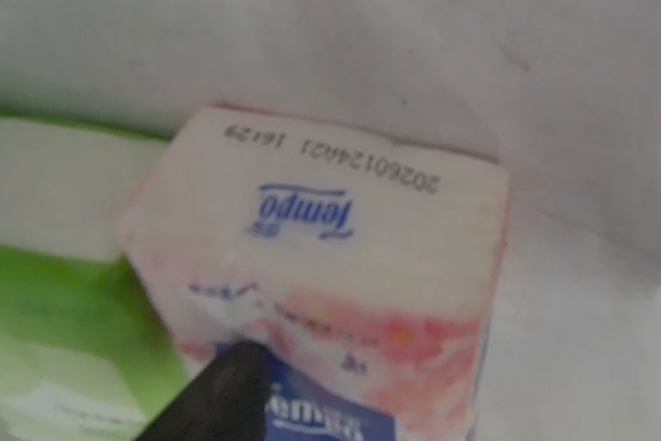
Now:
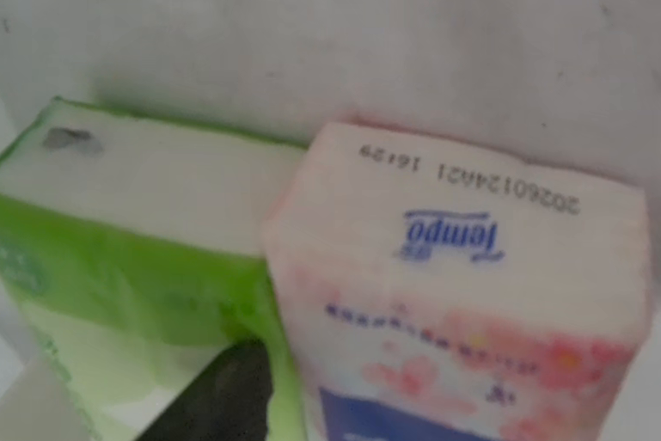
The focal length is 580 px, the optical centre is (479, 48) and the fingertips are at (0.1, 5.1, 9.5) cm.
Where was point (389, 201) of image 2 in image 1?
[247, 176]
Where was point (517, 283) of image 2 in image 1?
[365, 260]
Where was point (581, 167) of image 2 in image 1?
[449, 146]
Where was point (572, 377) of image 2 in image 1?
[410, 352]
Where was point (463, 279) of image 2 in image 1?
[311, 256]
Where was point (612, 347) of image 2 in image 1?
[445, 323]
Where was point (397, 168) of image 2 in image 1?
[261, 145]
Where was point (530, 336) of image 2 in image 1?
[368, 313]
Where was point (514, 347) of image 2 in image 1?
[354, 323]
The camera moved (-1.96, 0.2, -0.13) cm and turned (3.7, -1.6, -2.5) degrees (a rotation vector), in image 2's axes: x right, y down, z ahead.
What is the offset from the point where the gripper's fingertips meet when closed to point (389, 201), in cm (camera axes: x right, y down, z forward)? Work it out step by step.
Match in image 1: (247, 176)
Lens distortion: small
Without the rotation = (247, 176) rotated by (-3.7, 1.6, 2.5) degrees = (256, 204)
Parallax in x = 256 - 389 = -133 px
Pixels from centre = 256 - 479 = -223 px
Depth = (focal length · move right - pixels from centre · move ahead) / parallax = (580 · (-1.96) - (-223) · (-0.13)) / (-133) = (-1136.8 - 28.99) / (-133) = -1165.79 / (-133) = 8.8 cm
Right of the camera = (x - centre x) · depth / focal length = (389 - 479) · 8.8 / 580 = -1.4 cm
Down from the camera = (y - centre y) · depth / focal length = (201 - 48) · 8.8 / 580 = 2.3 cm
From the fingertips = (right, down, depth) - fingertips = (-1.4, 2.3, 8.8) - (0.1, 5.1, 9.5) = (-1.5, -2.8, -0.7) cm
Between the fingers? no
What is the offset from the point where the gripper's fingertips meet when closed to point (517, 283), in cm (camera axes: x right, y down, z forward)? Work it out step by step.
Match in image 1: (365, 260)
Lens distortion: small
Without the rotation = (365, 260) rotated by (-3.7, 1.6, 2.5) degrees = (369, 297)
Parallax in x = 369 - 517 = -148 px
Pixels from centre = 369 - 479 = -110 px
Depth = (focal length · move right - pixels from centre · move ahead) / parallax = (580 · (-1.96) - (-110) · (-0.13)) / (-148) = (-1136.8 - 14.3) / (-148) = -1151.1 / (-148) = 7.8 cm
Right of the camera ≈ 0.5 cm
Down from the camera ≈ 2.9 cm
From the fingertips = (right, down, depth) - fingertips = (0.5, 2.9, 7.8) - (0.1, 5.1, 9.5) = (0.4, -2.2, -1.7) cm
Between the fingers? no
